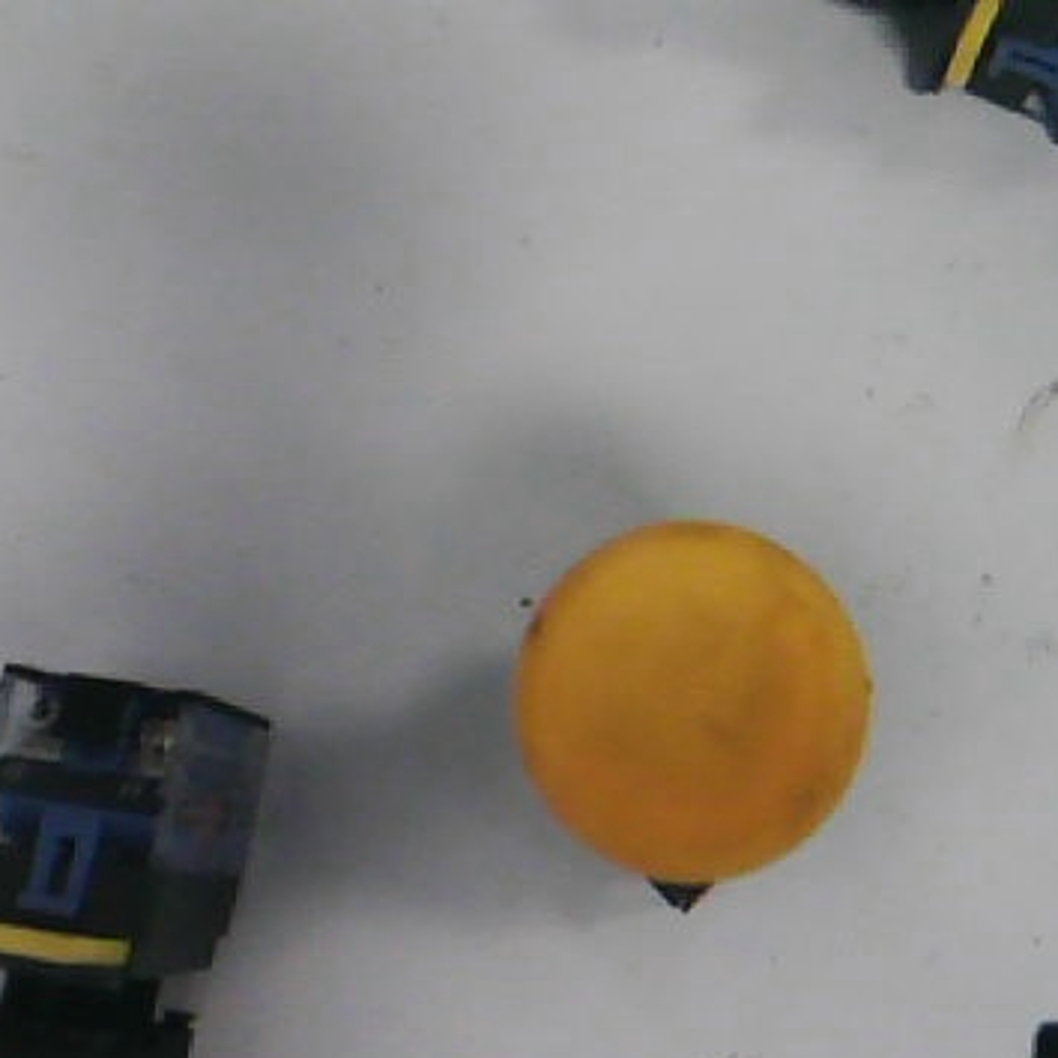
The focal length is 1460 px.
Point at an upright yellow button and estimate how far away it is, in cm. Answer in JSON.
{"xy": [694, 697], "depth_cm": 15.3}
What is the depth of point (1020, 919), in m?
0.234
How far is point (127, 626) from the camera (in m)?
0.240
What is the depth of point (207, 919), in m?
0.214
